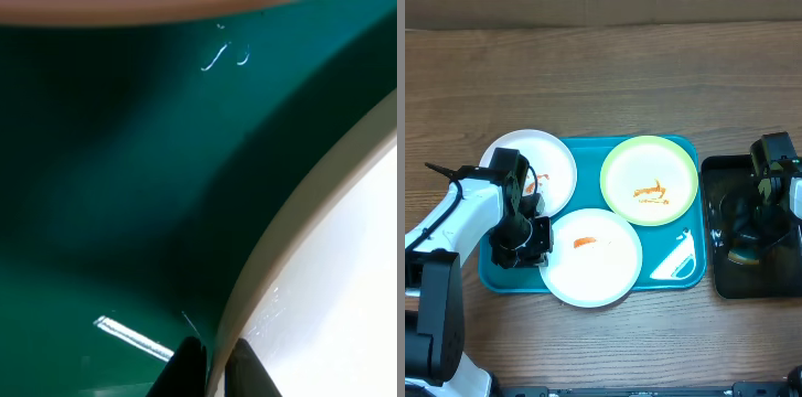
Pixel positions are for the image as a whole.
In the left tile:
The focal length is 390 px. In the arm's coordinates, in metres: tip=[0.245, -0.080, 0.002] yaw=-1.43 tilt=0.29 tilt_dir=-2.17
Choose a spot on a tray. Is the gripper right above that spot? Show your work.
Tray: at (9, 217)
Where the gripper would land: (202, 319)
Gap right in the image ≈ -0.038 m
Gap up in the image ≈ 0.038 m
Image right, in the arm's axes = (cos(yaw), sin(yaw)) = (cos(-1.43), sin(-1.43)) = (0.140, -0.990)
Image up, in the arm's axes = (-sin(yaw), cos(yaw)) = (0.990, 0.140)
Move = gap right * image right + gap up * image up = -0.038 * (0.140, -0.990) + 0.038 * (0.990, 0.140) = (0.032, 0.043) m
Target = tip + move = (0.245, -0.080) + (0.032, 0.043) = (0.277, -0.037) m
Distance to move = sqrt(0.032^2 + 0.043^2) = 0.054 m
Lined up (within 0.02 m)? 0.054 >= 0.02, so no
